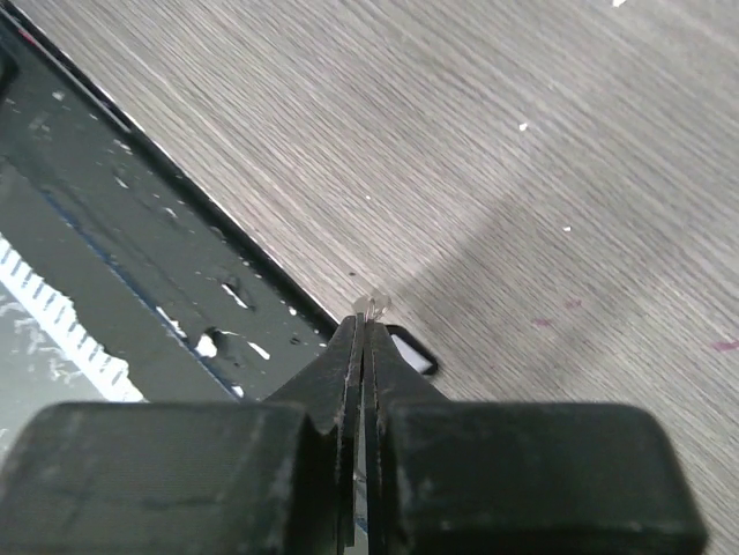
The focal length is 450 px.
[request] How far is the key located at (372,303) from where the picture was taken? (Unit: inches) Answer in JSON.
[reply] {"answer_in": 8.7}
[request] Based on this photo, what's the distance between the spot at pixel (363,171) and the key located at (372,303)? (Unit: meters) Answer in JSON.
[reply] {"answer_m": 0.064}
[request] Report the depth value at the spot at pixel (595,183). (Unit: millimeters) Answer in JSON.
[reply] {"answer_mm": 193}
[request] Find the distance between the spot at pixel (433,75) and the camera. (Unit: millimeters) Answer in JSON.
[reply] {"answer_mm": 208}
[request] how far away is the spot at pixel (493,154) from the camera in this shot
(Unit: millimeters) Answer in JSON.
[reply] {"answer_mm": 203}
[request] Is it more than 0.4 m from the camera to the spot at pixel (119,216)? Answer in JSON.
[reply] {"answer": false}
